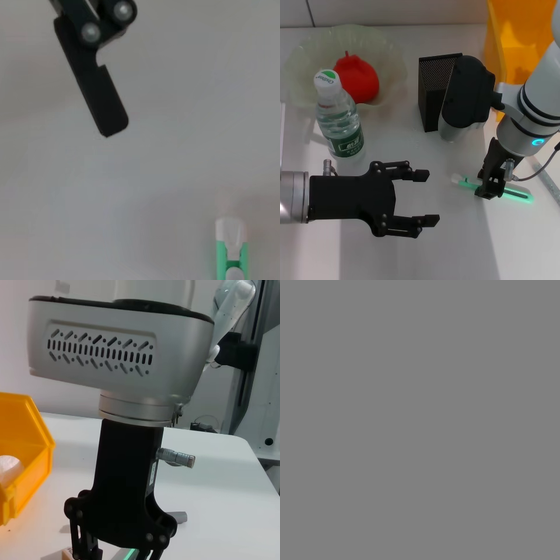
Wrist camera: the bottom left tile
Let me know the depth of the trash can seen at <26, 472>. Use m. 0.370
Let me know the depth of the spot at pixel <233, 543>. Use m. 0.397
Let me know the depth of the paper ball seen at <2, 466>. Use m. 0.407
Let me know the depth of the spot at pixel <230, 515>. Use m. 0.451
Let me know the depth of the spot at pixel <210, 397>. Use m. 2.198
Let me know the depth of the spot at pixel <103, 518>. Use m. 0.217
